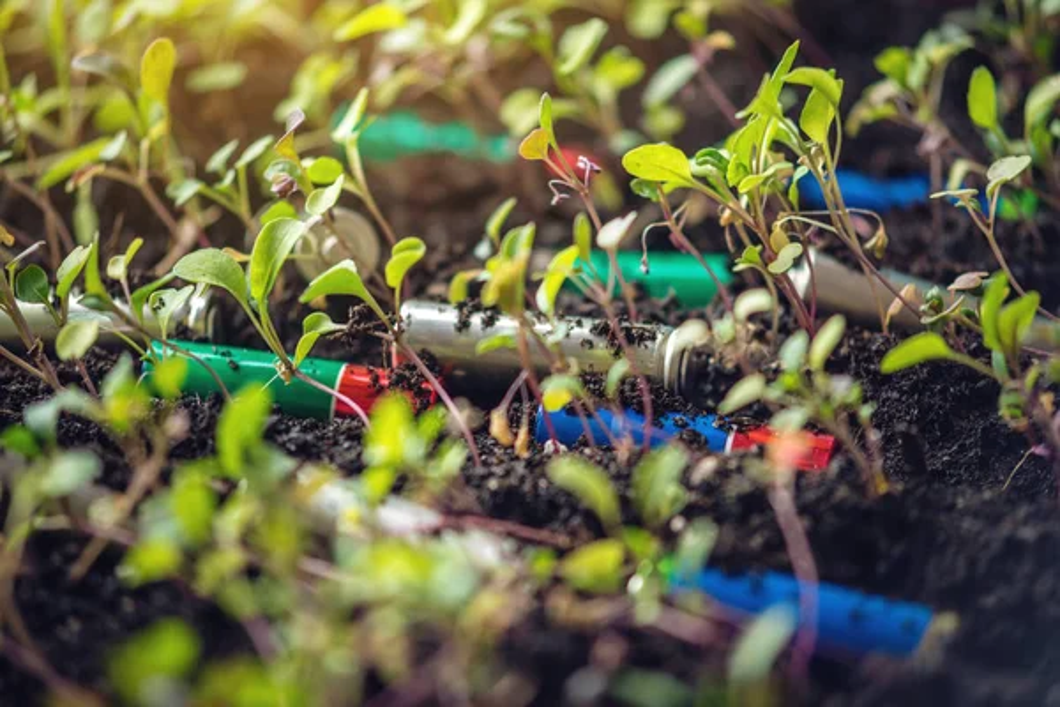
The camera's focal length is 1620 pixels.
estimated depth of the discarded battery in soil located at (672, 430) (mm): 272
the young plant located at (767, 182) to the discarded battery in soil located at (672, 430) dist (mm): 44
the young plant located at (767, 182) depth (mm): 264
